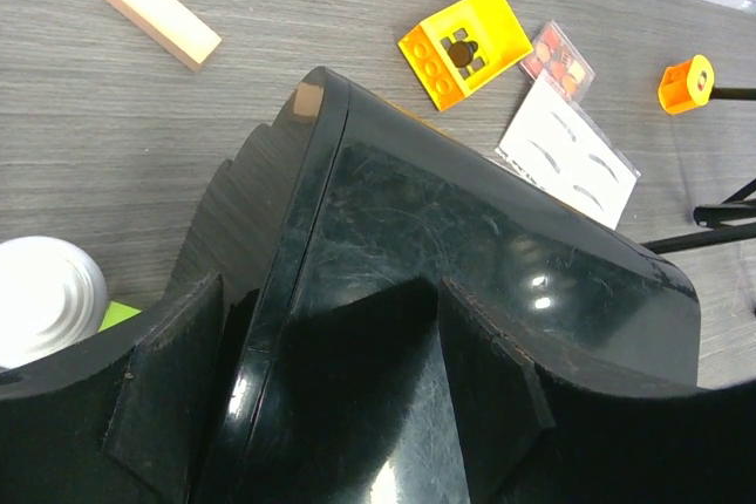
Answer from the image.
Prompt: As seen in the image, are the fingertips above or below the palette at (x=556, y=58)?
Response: Below.

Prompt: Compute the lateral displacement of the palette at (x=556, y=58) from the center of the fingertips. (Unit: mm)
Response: Right 209 mm.

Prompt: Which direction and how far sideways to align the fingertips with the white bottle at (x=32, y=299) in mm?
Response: Left 86 mm.

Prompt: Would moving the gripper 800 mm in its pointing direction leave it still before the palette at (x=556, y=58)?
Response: No.

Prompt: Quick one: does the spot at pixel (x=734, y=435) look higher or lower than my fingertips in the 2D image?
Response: Lower.

